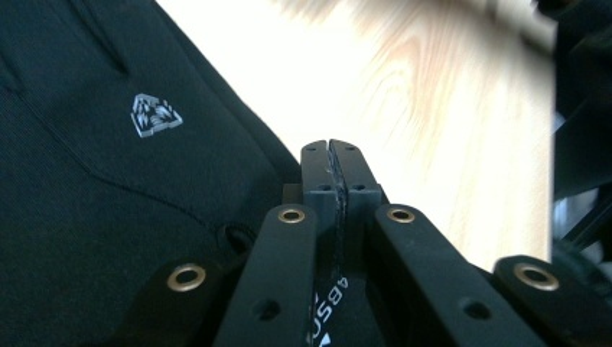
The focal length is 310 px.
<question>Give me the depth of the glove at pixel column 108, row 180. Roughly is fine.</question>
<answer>~10 cm</answer>
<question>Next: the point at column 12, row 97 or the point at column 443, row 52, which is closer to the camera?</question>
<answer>The point at column 12, row 97</answer>
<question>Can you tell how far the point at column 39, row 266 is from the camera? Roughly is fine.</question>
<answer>~9 cm</answer>
